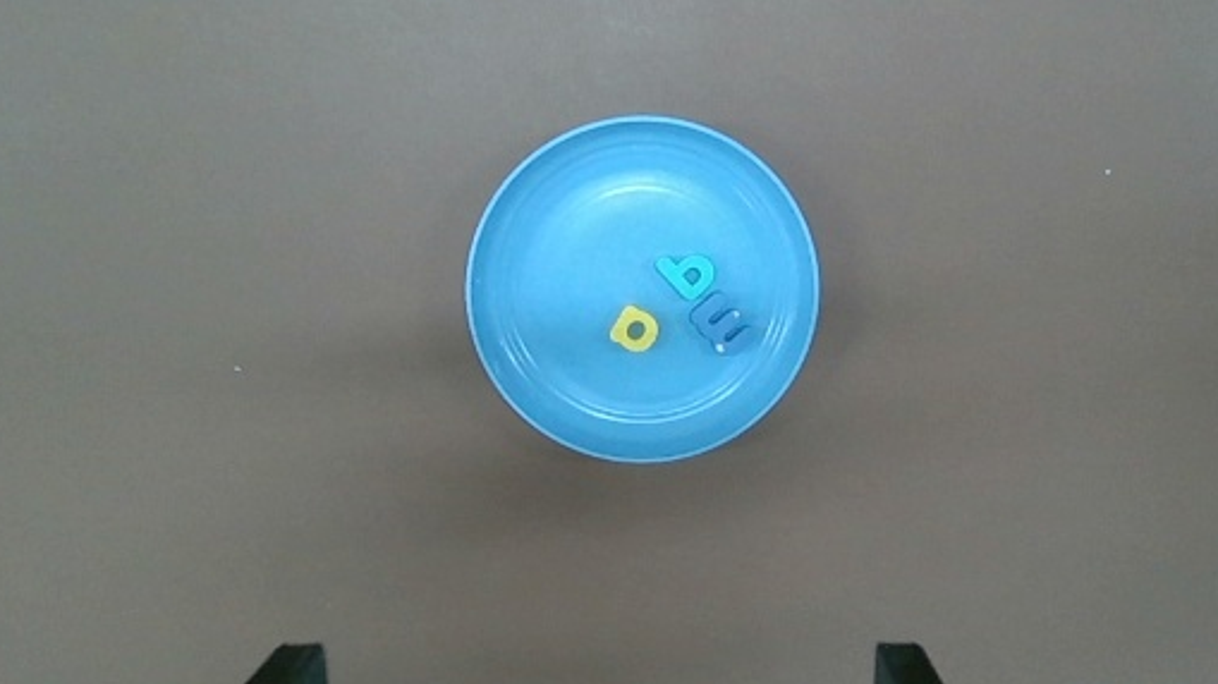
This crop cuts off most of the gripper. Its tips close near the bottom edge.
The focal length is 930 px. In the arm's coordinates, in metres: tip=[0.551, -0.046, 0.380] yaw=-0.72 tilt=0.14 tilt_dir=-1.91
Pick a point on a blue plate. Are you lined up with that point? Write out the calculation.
Blue plate: pixel (642, 281)
Where the gripper would land: (610, 278)
Gap right in the picture ≈ 0.019 m
Gap up in the picture ≈ -0.002 m
Picture right, in the arm's axes = (cos(yaw), sin(yaw)) = (cos(-0.72), sin(-0.72)) = (0.752, -0.659)
Picture up, in the arm's axes = (-sin(yaw), cos(yaw)) = (0.659, 0.752)
Move = gap right · picture right + gap up · picture up = 0.019 · (0.752, -0.659) + (-0.002) · (0.659, 0.752) = (0.013, -0.014) m
New position = tip + move = (0.551, -0.046) + (0.013, -0.014) = (0.564, -0.060) m
Length of the move = √(0.013² + (-0.014)²) = 0.019 m
Lined up (within 0.02 m)? 0.019 < 0.02, so yes
